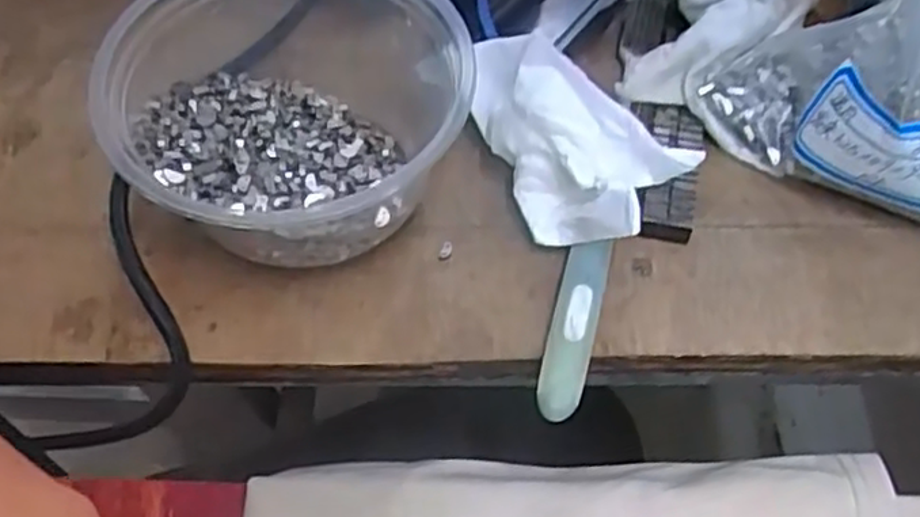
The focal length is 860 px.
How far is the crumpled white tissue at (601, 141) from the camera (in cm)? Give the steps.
Edges: (475, 44), (665, 183)
Real span ≈ 8.0 cm
Apparent span = √((665 − 475)² + (183 − 44)²) = 235 px
Depth = focal length × real span ÷ apparent span = 860 × 8.0 ÷ 235 = 29.3 cm
